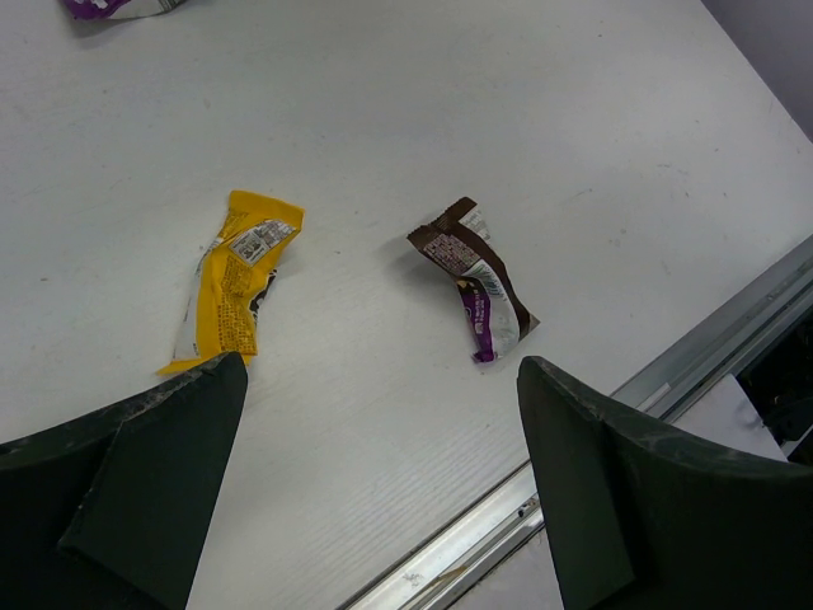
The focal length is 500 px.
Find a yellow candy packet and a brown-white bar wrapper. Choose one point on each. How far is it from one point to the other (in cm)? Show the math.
Yellow candy packet: at (235, 273), depth: about 31.5 cm
Brown-white bar wrapper: at (452, 242), depth: about 35.0 cm
Difference in the image plane: about 14.3 cm
Depth difference = 35.0 - 31.5 = 3.5 cm
Total distance = sqrt(difference in the image plane^2 + depth difference^2) = sqrt(14.3^2 + 3.5^2) = 14.7 cm
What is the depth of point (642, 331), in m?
0.43
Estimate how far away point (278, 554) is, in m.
0.30
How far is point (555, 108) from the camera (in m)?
0.48
